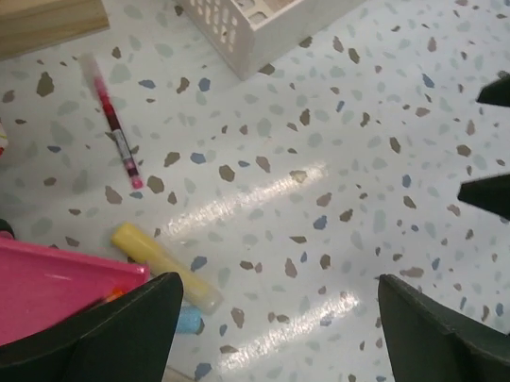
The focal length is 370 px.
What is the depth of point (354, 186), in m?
0.421
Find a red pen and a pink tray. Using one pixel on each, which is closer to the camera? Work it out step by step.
Red pen: at (89, 65), depth ~ 36.1 cm
Pink tray: at (42, 285), depth ~ 22.4 cm
Compare the depths: 22.4 < 36.1
Closer to the camera: pink tray
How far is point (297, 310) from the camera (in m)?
0.384
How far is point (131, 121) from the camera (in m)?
0.365
